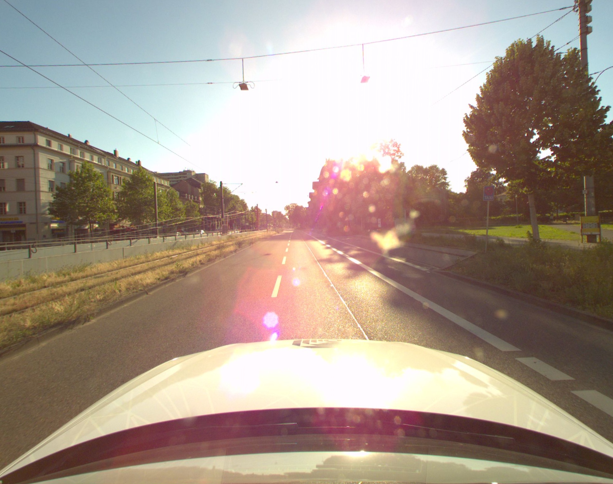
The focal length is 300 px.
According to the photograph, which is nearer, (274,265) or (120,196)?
(274,265)

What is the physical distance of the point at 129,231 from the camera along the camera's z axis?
7146 cm

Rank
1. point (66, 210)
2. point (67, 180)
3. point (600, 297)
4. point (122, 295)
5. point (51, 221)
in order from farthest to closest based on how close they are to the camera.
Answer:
point (67, 180), point (51, 221), point (66, 210), point (122, 295), point (600, 297)

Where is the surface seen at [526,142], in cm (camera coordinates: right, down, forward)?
(717, -321, 948)

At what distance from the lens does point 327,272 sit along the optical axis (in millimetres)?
9998

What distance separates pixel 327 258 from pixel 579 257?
886 centimetres

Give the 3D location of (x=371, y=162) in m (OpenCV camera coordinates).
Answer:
(13.21, -15.84, 59.76)

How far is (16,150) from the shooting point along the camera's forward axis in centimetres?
4509

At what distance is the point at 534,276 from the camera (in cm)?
705

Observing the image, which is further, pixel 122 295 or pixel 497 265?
pixel 497 265

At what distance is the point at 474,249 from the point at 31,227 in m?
58.1

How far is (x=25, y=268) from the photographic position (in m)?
9.54

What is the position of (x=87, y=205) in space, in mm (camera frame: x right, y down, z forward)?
(-31623, -5333, 44377)

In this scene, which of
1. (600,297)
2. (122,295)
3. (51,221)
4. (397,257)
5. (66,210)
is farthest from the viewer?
(51,221)

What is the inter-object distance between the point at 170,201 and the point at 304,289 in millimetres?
75928

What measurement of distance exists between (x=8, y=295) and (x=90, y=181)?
1880 inches

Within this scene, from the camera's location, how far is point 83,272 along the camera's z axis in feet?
35.5

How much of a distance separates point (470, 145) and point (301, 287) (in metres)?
9.14

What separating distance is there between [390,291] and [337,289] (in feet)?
4.04

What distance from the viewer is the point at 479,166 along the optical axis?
11491mm

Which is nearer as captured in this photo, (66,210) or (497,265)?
(497,265)

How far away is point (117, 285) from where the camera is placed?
718 cm

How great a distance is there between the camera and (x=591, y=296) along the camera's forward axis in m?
5.41
